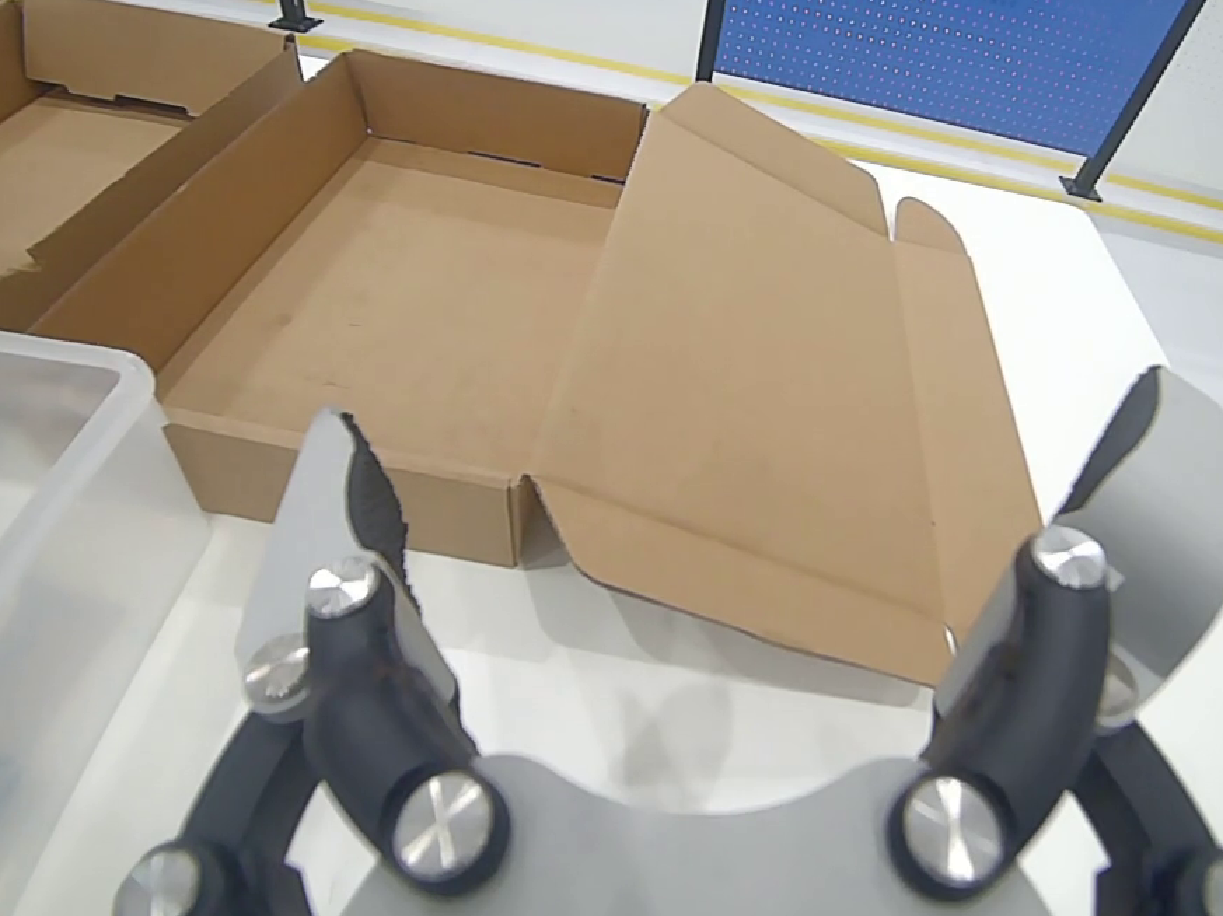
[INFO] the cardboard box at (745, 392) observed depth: 13 in
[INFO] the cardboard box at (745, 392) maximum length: 19 in
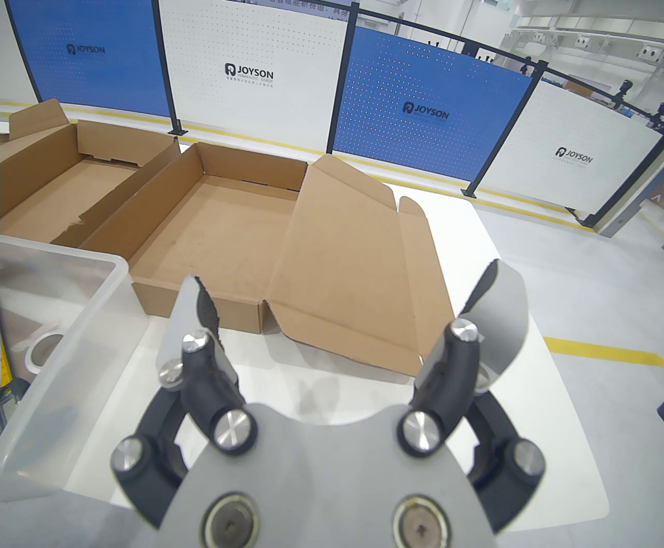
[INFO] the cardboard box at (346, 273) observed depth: 13 in
